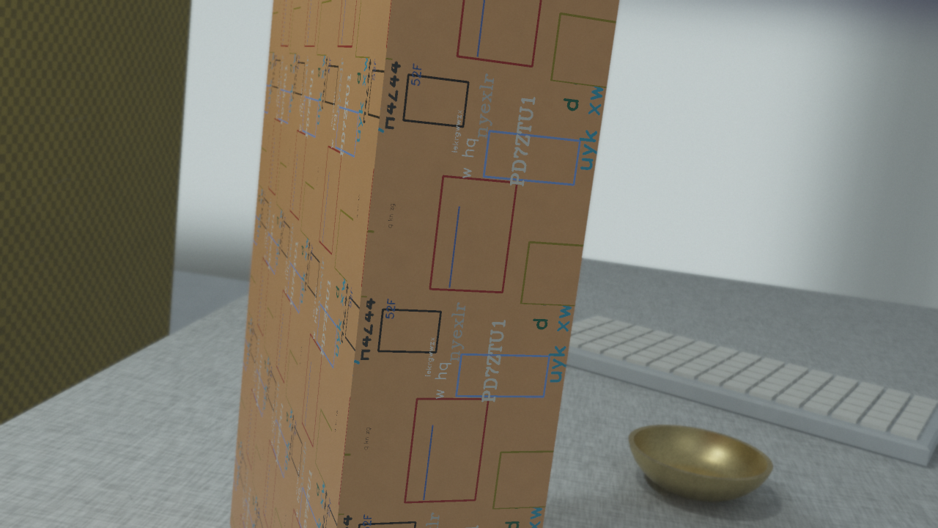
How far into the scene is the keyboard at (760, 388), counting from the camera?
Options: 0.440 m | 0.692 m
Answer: 0.692 m
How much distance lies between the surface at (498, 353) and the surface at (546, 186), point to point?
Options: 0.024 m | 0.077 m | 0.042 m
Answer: 0.042 m
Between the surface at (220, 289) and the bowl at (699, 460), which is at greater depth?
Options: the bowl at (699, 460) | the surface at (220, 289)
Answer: the surface at (220, 289)
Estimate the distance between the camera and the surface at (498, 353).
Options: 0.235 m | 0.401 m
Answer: 0.235 m
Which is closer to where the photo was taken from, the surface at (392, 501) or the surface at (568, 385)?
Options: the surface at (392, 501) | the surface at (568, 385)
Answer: the surface at (392, 501)
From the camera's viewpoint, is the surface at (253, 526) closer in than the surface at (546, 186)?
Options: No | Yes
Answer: No
